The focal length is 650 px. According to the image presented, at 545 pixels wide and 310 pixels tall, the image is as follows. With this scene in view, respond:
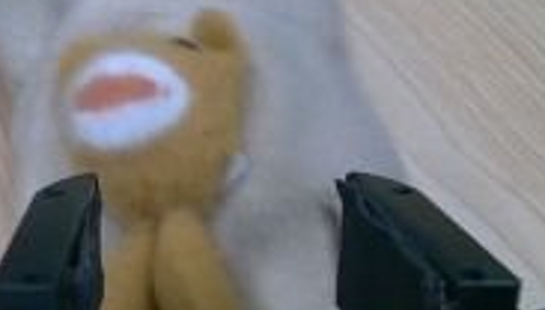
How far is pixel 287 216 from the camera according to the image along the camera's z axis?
124 millimetres

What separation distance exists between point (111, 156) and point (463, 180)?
103mm

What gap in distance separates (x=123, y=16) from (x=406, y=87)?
3.51 inches

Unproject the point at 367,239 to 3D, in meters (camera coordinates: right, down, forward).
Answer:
(0.013, 0.012, 0.091)

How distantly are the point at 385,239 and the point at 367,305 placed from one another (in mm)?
11

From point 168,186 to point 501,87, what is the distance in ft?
0.390

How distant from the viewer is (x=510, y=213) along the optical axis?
182 millimetres

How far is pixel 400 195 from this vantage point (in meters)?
0.095

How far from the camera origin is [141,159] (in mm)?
124

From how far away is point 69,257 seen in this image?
0.239 ft

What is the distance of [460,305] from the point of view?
0.072m

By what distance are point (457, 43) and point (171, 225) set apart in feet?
0.435

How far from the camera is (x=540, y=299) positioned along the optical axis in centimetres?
17.1

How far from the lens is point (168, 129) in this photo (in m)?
0.126

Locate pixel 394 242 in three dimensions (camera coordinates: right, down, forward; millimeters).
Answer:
(15, 11, 83)

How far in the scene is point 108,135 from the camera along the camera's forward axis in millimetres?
124

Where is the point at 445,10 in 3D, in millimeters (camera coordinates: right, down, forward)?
(53, -45, 216)
